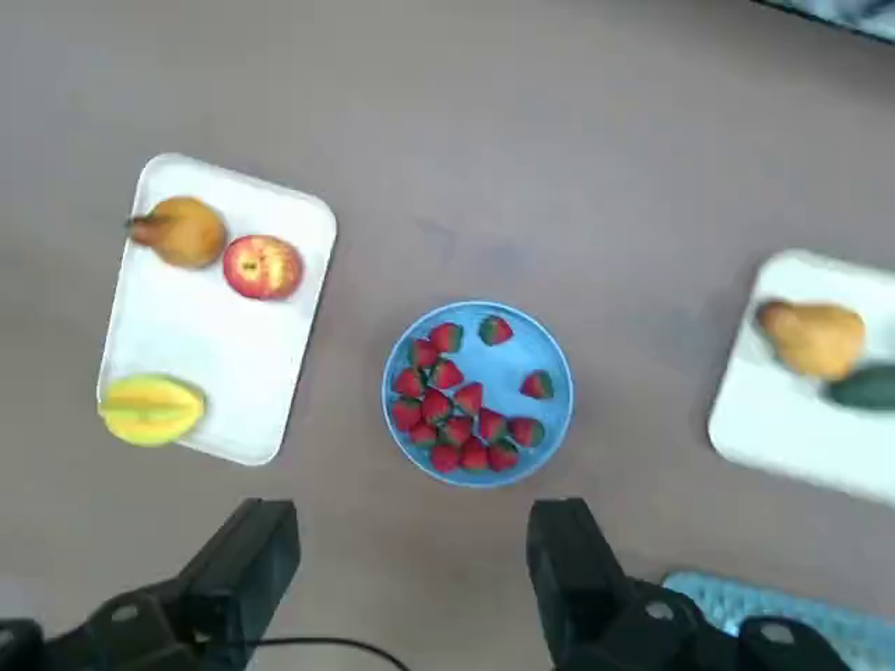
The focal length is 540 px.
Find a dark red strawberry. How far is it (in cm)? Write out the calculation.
Location: (526, 429)
Edges: (509, 431), (544, 431)
Apparent span = 544 − 509 = 35 px
Actual span ≈ 3.6 cm
Depth = focal length × actual span ÷ apparent span = 540 × 3.6 ÷ 35 = 55.5 cm
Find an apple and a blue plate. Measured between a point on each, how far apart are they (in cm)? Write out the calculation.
Apple: at (262, 266), depth ≈ 53.5 cm
Blue plate: at (498, 366), depth ≈ 57.4 cm
Difference across the image ≈ 25.8 cm
Depth difference = 57.4 − 53.5 = 3.9 cm
Straight-line distance = √(difference across the image² + depth difference²) = √(25.8² + 3.9²) = 26.1 cm
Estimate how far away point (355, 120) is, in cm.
55.5
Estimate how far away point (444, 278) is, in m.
0.57
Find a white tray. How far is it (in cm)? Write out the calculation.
Location: (178, 322)
Edges: (118, 285), (308, 335)
Apparent span = √((308 − 118)² + (335 − 285)²) = 196 px
Actual span ≈ 22.3 cm
Depth = focal length × actual span ÷ apparent span = 540 × 22.3 ÷ 196 = 61.4 cm
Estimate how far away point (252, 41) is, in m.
0.55
